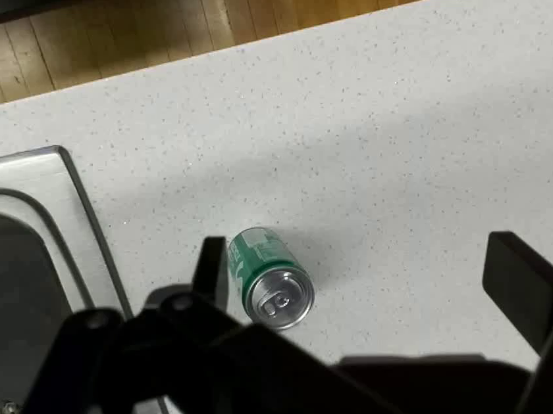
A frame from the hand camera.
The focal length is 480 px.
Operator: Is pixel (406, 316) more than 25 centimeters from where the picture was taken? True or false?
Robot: True
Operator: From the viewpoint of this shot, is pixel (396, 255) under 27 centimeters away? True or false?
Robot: False
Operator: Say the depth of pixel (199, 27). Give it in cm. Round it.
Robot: 114 centimeters
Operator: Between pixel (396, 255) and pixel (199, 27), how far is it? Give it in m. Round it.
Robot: 0.85 meters
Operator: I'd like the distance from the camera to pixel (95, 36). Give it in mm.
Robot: 1097 millimeters
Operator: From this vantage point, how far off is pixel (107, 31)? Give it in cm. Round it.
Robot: 110 centimeters
